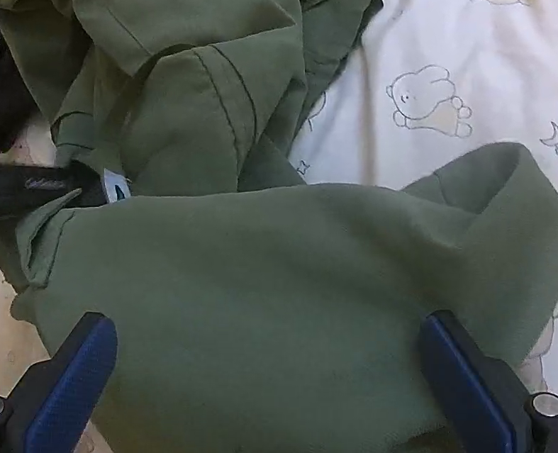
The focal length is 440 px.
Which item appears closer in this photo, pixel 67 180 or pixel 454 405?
pixel 454 405

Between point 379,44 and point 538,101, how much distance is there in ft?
0.350

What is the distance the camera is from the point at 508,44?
0.227 meters

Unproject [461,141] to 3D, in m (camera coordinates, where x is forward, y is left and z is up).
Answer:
(0.219, -0.099, 0.045)

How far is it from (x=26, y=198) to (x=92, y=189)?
0.123 ft

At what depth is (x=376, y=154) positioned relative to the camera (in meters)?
0.231

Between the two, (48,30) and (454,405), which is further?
(48,30)

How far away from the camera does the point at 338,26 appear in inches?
10.37

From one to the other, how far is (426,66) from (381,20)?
52 mm

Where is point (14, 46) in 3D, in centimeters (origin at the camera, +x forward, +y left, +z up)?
(27.0, 20.2, 13.5)

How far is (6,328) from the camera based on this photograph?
294 mm

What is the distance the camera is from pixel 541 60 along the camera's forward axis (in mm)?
216

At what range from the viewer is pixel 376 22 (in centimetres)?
26.5

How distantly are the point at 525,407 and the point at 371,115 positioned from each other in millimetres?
195

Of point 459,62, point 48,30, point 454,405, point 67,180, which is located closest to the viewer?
point 454,405

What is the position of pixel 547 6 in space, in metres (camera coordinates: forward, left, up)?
(0.224, -0.181, 0.143)

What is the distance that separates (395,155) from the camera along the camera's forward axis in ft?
0.746

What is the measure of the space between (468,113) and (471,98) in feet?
0.034

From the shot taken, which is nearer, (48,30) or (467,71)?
(467,71)

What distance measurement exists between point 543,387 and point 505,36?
204mm

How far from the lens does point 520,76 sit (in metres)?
0.219

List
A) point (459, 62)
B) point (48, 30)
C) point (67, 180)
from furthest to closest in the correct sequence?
point (48, 30) → point (459, 62) → point (67, 180)

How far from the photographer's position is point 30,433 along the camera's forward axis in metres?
0.067
